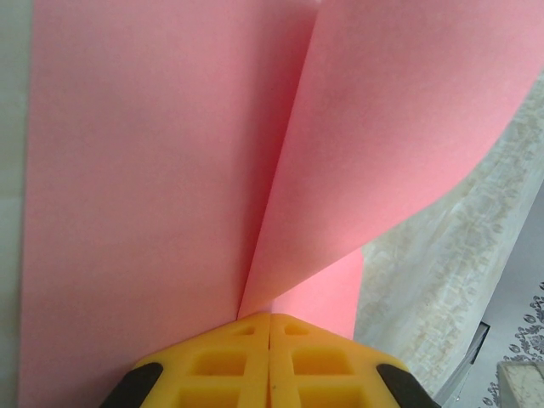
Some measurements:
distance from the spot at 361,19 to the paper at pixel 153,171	5 cm
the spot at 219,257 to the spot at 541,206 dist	57 cm
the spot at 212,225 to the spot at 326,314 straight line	6 cm
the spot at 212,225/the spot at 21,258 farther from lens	the spot at 212,225
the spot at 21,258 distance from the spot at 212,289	4 cm
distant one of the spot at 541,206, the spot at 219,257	the spot at 541,206
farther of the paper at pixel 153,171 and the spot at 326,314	the spot at 326,314
